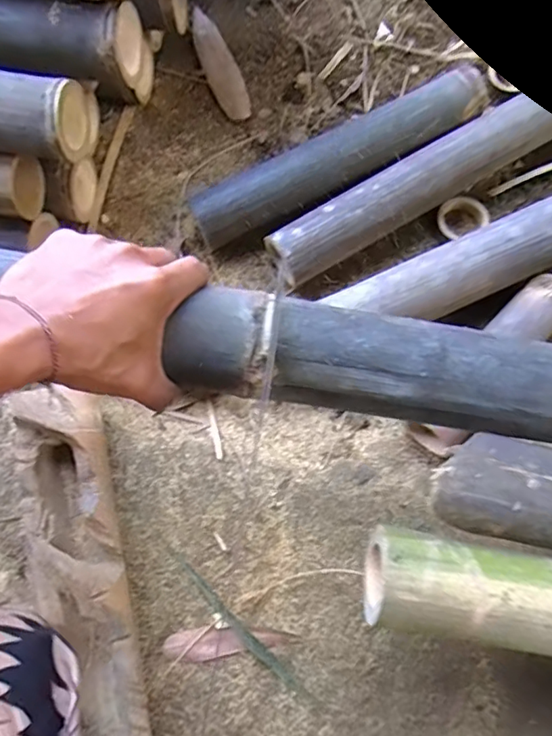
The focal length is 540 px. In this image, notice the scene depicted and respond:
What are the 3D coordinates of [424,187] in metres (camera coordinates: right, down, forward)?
(0.173, -0.211, 0.628)

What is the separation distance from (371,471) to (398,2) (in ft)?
2.163

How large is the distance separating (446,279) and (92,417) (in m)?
0.396

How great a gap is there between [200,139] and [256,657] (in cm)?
62.8

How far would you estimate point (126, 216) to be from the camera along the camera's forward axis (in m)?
0.707

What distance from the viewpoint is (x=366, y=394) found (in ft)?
1.183

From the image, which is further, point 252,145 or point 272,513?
point 252,145

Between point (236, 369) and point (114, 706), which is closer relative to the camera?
point (236, 369)

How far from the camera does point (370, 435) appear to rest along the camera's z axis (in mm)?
596

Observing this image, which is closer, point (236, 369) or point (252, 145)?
point (236, 369)

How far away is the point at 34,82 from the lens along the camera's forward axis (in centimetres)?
51.1

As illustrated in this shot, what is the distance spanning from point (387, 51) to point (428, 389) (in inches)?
23.70

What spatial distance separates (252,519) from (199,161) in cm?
47.2

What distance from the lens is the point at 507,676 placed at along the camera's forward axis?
50.4cm

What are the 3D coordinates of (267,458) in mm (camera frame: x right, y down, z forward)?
(-9, 96, 571)

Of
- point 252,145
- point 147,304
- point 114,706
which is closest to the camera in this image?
point 147,304

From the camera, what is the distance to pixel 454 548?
0.351m

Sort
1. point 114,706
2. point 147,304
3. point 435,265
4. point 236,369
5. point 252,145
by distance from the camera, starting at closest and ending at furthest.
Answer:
point 147,304, point 236,369, point 114,706, point 435,265, point 252,145

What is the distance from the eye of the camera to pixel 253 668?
1.667ft

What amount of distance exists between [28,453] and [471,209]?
588 mm

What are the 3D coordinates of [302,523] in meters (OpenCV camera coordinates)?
(0.026, 0.157, 0.545)

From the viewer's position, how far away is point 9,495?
550mm

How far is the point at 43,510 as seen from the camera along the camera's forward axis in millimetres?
503
